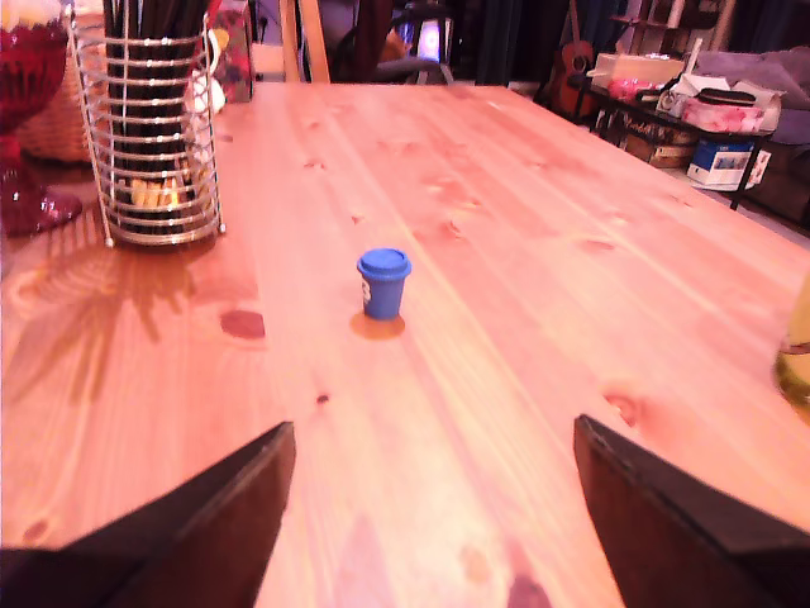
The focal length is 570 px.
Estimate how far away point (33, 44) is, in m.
0.402
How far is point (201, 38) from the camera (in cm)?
40.8
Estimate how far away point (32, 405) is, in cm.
29.9
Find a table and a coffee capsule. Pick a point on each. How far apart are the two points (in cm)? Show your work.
Table: at (532, 255), depth ≈ 49.5 cm
Coffee capsule: at (382, 281), depth ≈ 36.9 cm
Difference in the image plane ≈ 12.7 cm
Depth difference = 49.5 − 36.9 = 12.6 cm
Total distance = √(difference in the image plane² + depth difference²) = √(12.7² + 12.6²) = 17.9 cm
